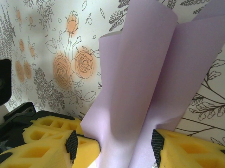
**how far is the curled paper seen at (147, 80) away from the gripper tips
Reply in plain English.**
44 millimetres from the fingertips.

